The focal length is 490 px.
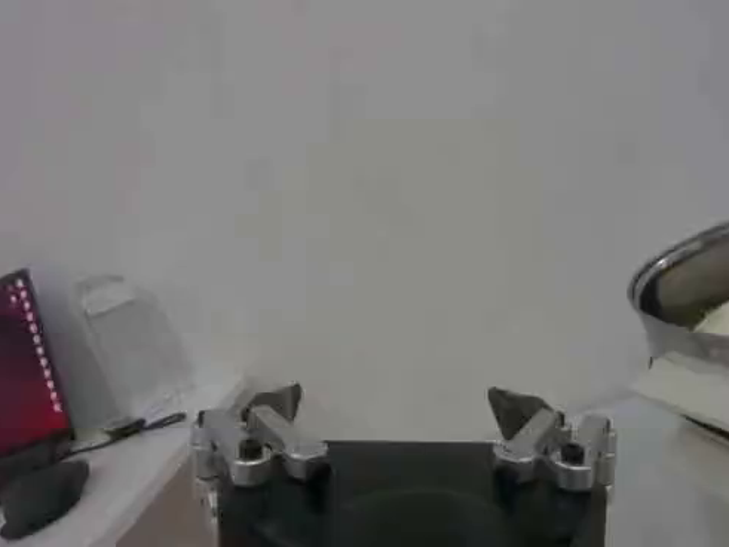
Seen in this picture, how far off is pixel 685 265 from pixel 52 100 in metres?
0.790

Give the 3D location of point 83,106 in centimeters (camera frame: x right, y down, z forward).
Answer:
(-38.1, -22.7, 66.8)

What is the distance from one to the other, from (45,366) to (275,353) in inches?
12.78

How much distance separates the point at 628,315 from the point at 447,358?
0.245 metres

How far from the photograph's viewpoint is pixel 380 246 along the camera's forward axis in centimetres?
65.7

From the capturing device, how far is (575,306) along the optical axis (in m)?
0.642

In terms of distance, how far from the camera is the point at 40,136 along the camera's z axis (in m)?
0.683

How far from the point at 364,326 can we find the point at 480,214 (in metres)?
0.217

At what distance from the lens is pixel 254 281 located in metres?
0.688

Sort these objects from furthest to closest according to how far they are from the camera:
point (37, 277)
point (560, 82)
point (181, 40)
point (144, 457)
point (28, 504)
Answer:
point (37, 277) > point (181, 40) > point (560, 82) > point (144, 457) > point (28, 504)

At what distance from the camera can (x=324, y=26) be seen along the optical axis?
61.1 cm

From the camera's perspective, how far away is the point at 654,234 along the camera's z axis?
0.611 m

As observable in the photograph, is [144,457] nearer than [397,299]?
Yes

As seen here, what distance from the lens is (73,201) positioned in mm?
695

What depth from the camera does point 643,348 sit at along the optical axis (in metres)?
0.642

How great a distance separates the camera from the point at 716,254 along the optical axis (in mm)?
443

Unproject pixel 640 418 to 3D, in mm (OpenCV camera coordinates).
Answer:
(344, 180, 599)

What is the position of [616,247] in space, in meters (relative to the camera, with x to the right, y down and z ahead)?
(0.324, -0.033, 0.620)

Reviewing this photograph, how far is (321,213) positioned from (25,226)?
0.434 metres

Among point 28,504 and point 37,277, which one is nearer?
point 28,504

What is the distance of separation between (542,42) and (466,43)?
90 mm

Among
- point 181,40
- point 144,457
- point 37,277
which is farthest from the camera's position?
point 37,277

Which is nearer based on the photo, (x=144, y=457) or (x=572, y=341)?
(x=144, y=457)
